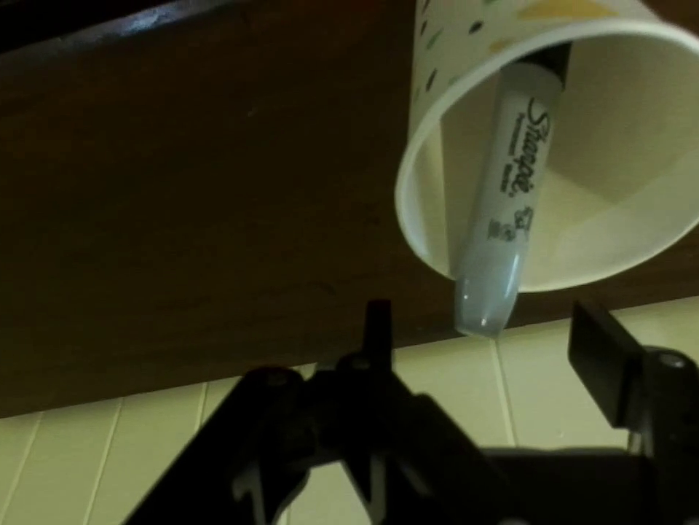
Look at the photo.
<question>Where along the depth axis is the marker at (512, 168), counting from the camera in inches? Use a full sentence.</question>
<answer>Measured from the camera, the marker at (512, 168) is 6.3 inches away.</answer>
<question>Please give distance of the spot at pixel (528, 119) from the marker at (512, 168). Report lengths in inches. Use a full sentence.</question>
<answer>Measured point to point, the spot at pixel (528, 119) and the marker at (512, 168) are 0.6 inches apart.</answer>
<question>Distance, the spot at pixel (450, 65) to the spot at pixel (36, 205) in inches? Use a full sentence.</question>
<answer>Going straight from the spot at pixel (450, 65) to the spot at pixel (36, 205) covers 10.0 inches.</answer>
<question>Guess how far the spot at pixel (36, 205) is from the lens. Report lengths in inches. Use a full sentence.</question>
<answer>From the viewpoint of this photo, the spot at pixel (36, 205) is 11.6 inches away.</answer>
